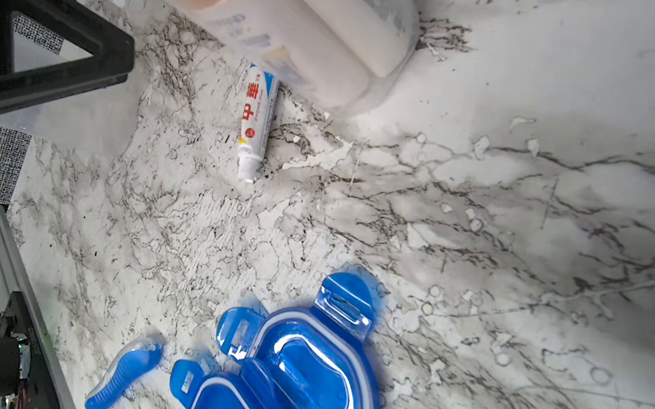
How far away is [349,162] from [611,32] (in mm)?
113

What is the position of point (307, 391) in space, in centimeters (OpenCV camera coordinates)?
(-1.2, 9.5, 20.4)

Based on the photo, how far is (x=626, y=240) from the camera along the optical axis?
161 millimetres

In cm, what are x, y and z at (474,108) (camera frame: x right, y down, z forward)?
(6.4, -4.0, 19.7)

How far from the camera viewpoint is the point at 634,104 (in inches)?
6.66

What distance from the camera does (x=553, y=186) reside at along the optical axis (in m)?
0.17

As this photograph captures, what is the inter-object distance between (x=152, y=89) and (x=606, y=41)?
32.7 centimetres

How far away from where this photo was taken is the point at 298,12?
6.20 inches

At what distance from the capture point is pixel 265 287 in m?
0.24

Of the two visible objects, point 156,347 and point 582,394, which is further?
point 156,347

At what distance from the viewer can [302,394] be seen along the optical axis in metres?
0.20

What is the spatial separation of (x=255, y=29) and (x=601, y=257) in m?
0.15

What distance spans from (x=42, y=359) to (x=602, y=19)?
1.700 feet

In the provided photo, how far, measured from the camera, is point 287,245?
235 millimetres

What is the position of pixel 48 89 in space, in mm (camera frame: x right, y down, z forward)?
(-123, -48, 150)

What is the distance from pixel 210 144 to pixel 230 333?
13.8 centimetres

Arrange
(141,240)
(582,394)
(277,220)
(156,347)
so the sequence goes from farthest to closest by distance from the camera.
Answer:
(141,240) > (156,347) > (277,220) > (582,394)

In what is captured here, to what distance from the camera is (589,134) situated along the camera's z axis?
0.570 ft

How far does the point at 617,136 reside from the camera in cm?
16.9

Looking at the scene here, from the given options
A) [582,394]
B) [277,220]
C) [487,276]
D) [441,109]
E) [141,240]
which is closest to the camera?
[582,394]

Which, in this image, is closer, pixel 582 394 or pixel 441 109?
pixel 582 394

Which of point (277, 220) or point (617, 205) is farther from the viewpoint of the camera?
point (277, 220)

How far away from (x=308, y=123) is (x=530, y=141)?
11.7 cm
